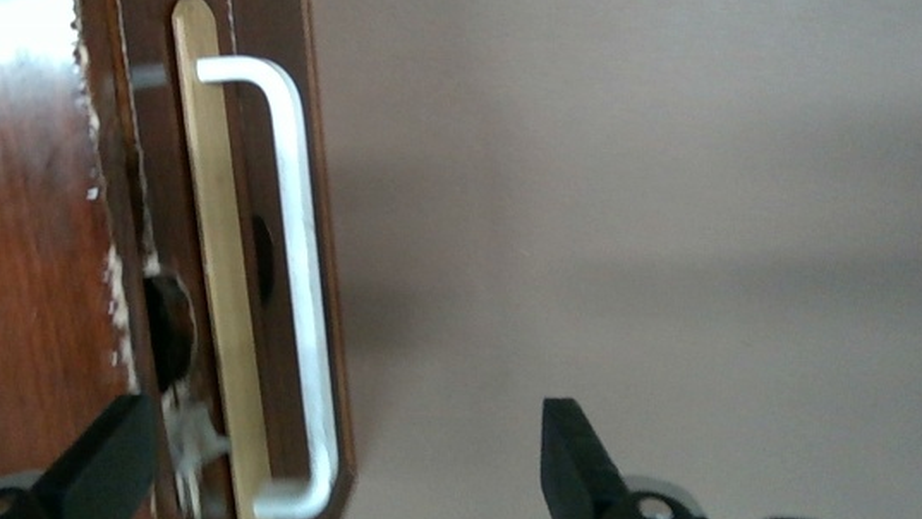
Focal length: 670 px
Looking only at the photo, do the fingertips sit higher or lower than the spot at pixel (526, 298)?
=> In the photo, the fingertips appear lower than the spot at pixel (526, 298).
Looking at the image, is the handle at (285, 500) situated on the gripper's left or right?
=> Left, I think.
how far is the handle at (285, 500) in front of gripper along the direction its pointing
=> 6.7 cm forward.
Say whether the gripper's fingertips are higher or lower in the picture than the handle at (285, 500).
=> In the picture, the gripper's fingertips appear higher than the handle at (285, 500).
